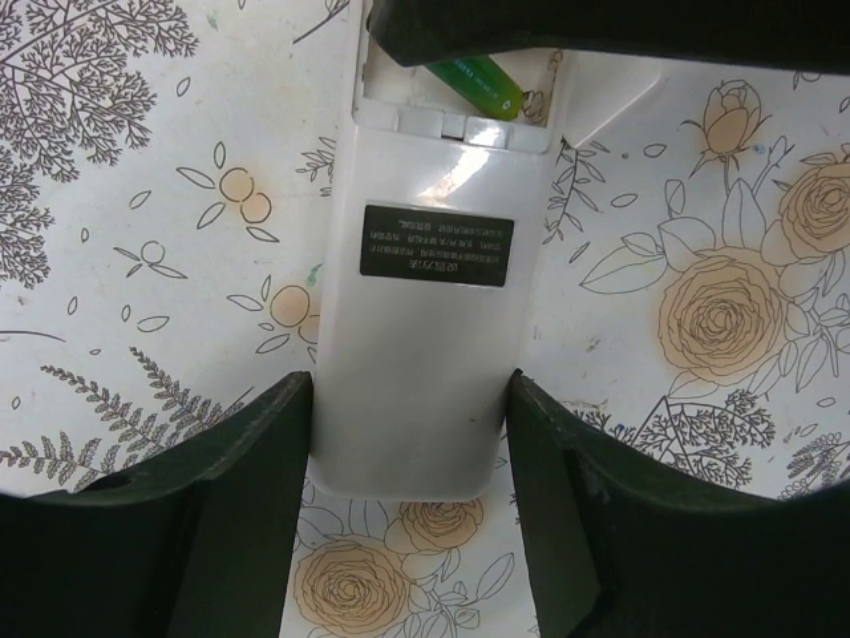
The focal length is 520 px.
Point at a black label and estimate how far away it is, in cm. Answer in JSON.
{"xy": [408, 245], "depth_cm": 13.0}
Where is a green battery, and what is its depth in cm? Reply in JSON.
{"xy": [480, 80], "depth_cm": 12.2}
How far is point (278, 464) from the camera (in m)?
0.109
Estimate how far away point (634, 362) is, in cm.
15.8
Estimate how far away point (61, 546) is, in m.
0.047
